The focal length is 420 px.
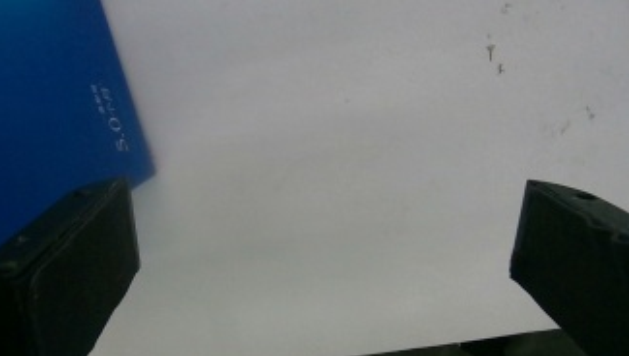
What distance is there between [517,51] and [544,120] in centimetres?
3.9

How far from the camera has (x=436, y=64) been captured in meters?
0.214

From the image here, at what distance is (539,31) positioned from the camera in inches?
8.26

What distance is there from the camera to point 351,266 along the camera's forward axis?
0.799 ft

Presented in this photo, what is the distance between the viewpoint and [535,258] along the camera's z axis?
9.1 cm

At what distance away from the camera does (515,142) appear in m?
0.225

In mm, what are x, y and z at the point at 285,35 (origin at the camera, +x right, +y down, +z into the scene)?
(-15, -72, 209)

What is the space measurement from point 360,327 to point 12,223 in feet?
0.637

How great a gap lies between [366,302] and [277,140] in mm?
109

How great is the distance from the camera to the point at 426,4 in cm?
20.6

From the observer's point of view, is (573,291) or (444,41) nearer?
(573,291)

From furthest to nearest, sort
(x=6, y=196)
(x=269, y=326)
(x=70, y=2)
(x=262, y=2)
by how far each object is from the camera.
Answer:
1. (x=269, y=326)
2. (x=262, y=2)
3. (x=70, y=2)
4. (x=6, y=196)

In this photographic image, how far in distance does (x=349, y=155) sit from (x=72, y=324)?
0.171 meters

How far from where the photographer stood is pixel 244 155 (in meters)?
0.226

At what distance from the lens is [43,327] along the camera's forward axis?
0.202 ft

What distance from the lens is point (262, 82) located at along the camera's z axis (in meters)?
0.216

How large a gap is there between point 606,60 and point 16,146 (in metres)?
0.257

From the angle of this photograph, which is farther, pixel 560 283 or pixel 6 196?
pixel 6 196

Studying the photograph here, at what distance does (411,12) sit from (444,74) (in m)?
0.035

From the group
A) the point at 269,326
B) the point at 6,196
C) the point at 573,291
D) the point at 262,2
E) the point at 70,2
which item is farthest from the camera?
the point at 269,326

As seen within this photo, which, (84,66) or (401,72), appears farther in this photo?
(401,72)

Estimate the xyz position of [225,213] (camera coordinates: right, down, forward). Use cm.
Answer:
(-5.1, 2.0, 23.5)

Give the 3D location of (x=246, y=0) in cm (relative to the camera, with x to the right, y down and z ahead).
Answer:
(-3.4, -8.8, 20.5)
